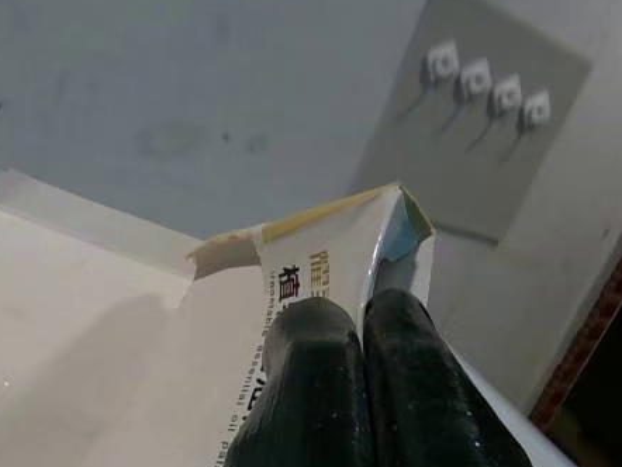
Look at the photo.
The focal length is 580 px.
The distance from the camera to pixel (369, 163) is 79 cm.
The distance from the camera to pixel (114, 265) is 18 cm.
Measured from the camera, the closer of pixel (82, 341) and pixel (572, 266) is pixel (82, 341).
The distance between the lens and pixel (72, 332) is 17 cm.
